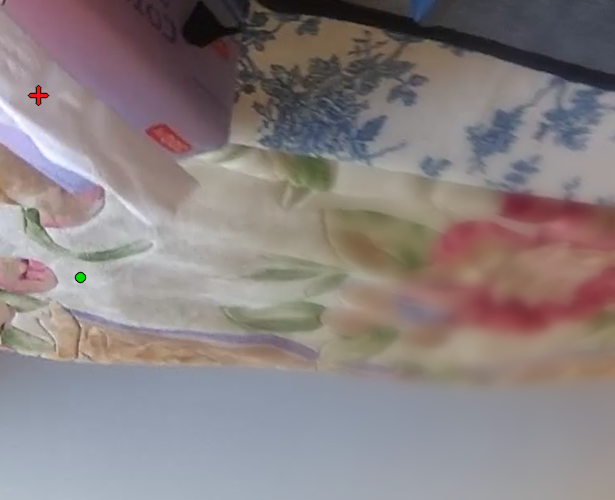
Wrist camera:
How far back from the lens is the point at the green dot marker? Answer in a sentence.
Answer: The distance from the camera to the point at the green dot marker is 50.6 cm.
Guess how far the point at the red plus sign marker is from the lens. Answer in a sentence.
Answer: The point at the red plus sign marker lies at roughly 14.6 cm from the camera.
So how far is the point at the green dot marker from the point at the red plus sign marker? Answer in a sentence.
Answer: The actual distance between the point at the green dot marker and the point at the red plus sign marker is close to 38.7 cm.
